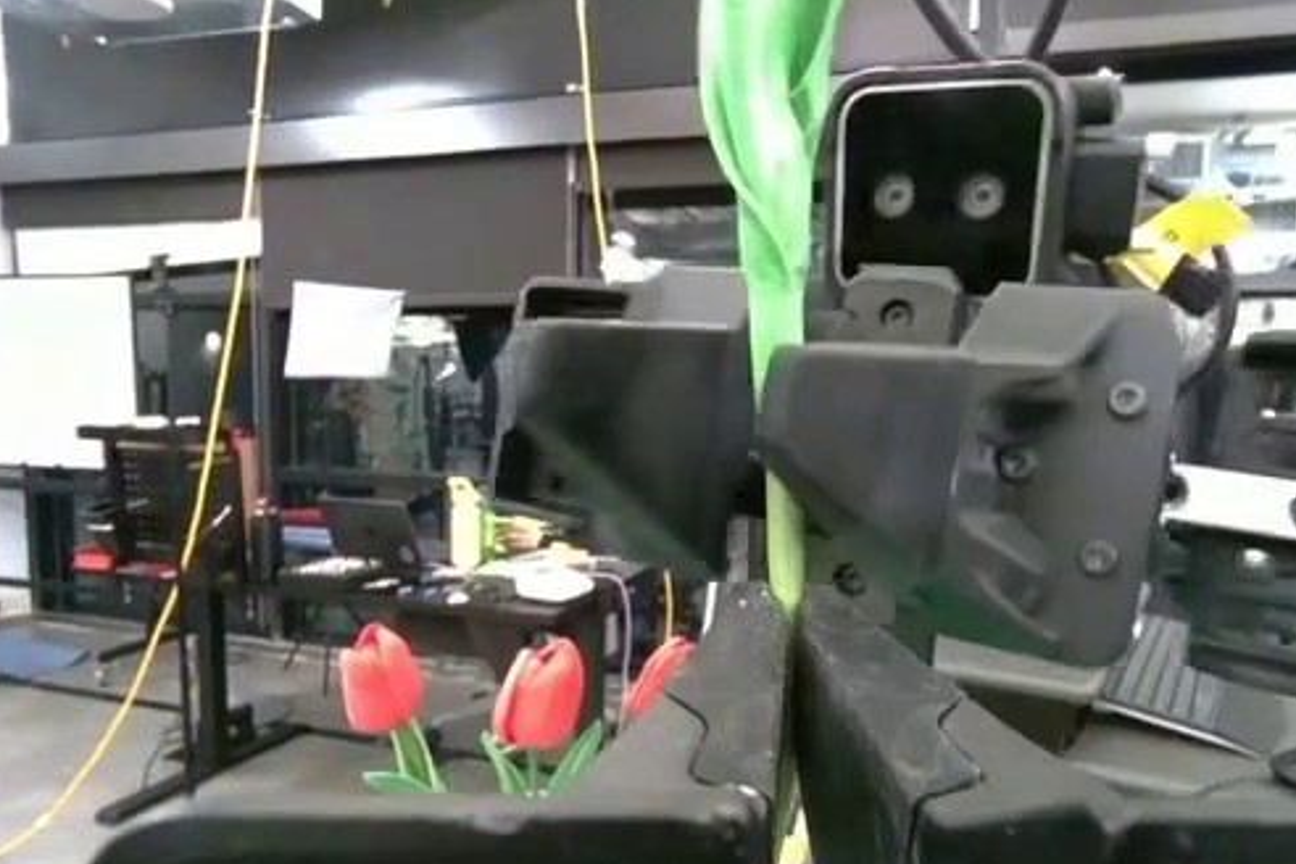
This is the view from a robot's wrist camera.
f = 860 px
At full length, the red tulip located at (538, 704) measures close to 45 millimetres.
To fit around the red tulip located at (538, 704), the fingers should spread 31 millimetres.
